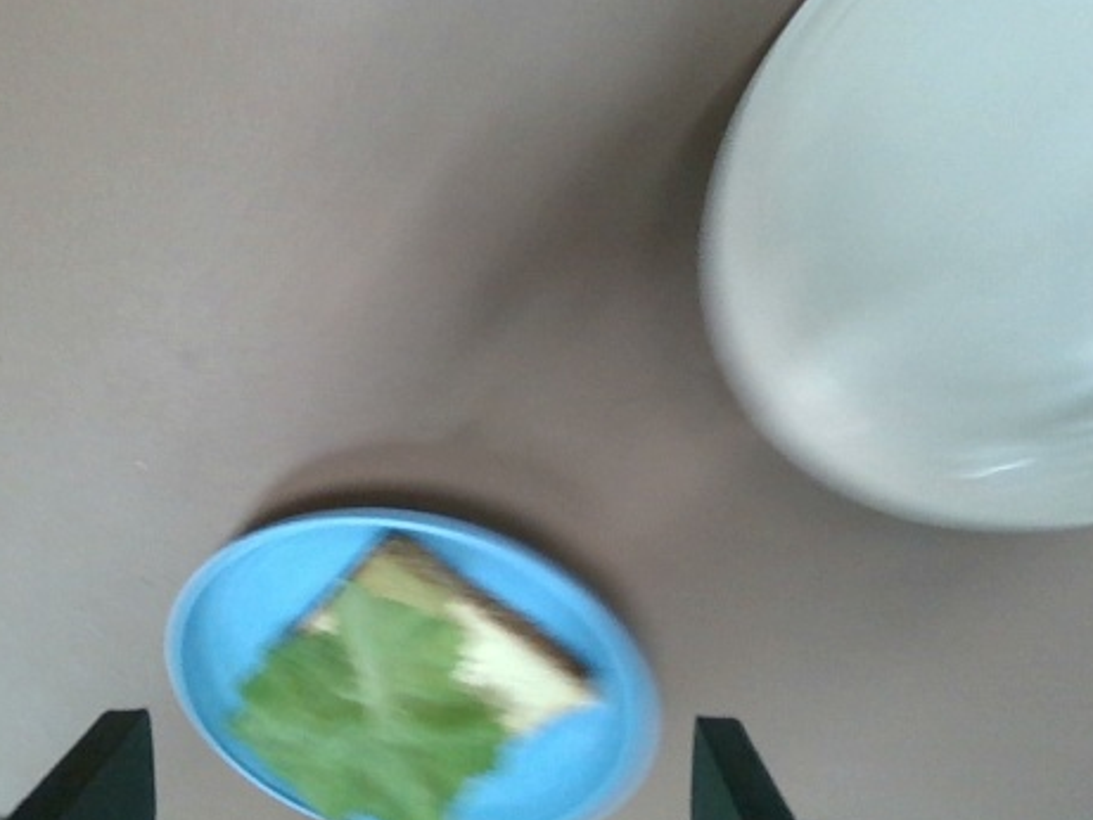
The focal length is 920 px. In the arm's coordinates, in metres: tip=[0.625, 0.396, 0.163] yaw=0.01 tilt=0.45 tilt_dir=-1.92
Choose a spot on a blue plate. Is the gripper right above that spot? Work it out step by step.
Blue plate: pixel (572, 771)
Spot straight below the gripper: (538, 323)
Gap right in the image ≈ 0.022 m
Gap up in the image ≈ -0.212 m
Image right, in the arm's axes = (cos(yaw), sin(yaw)) = (cos(0.01), sin(0.01)) = (1.000, 0.010)
Image up, in the arm's axes = (-sin(yaw), cos(yaw)) = (-0.010, 1.000)
Move = gap right × image right + gap up × image up = 0.022 × (1.000, 0.010) + (-0.212) × (-0.010, 1.000) = (0.024, -0.212) m
New position = tip + move = (0.625, 0.396) + (0.024, -0.212) = (0.649, 0.184) m
Length of the move = √(0.024² + (-0.212)²) = 0.213 m
Lined up (within 0.02 m)? 0.213 ≥ 0.02, so no
